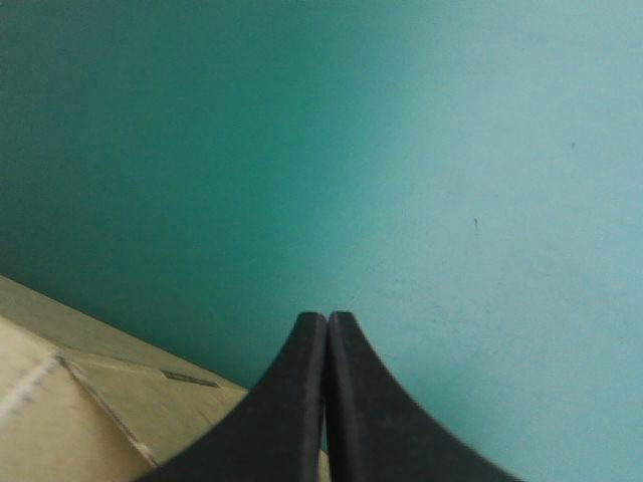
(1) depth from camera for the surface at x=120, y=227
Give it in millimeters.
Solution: 408 millimeters.
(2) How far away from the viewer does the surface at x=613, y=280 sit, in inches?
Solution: 12.6 inches.
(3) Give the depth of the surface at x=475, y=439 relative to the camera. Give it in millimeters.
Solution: 305 millimeters.
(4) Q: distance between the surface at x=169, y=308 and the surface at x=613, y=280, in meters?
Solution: 0.308 meters.
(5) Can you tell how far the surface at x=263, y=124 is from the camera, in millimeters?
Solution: 413 millimeters.
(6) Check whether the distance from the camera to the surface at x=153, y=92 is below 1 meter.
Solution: Yes.
